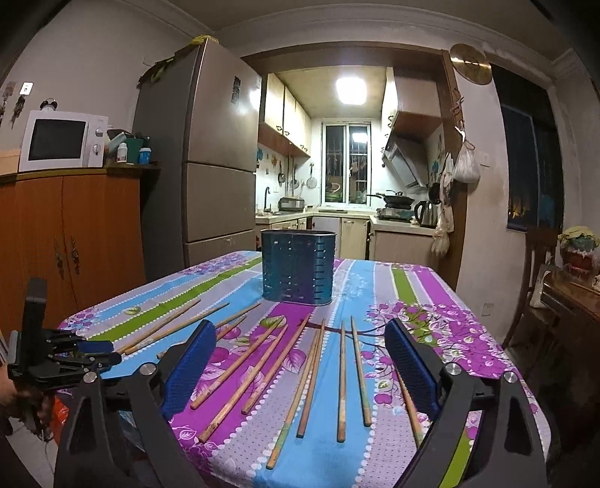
1. Find the depth of the point at (354, 89). (Unit: m) Roughly is fine.
2.2 m
2. The point at (236, 229) vs the point at (161, 272): how much deeper into the scene is the first, in m? Roughly is fine.
0.2 m
3. dist the point at (425, 240) to the point at (236, 229), in m? Roughly is fine.
1.3 m
4. depth of the point at (466, 329)
(Unit: m) Roughly is fine.
0.3 m
5. The point at (327, 411) further away than the point at (425, 240)?
no
6. How far into the scene is the point at (333, 86), counting from the camera, in m? Roughly is fine.
2.1 m
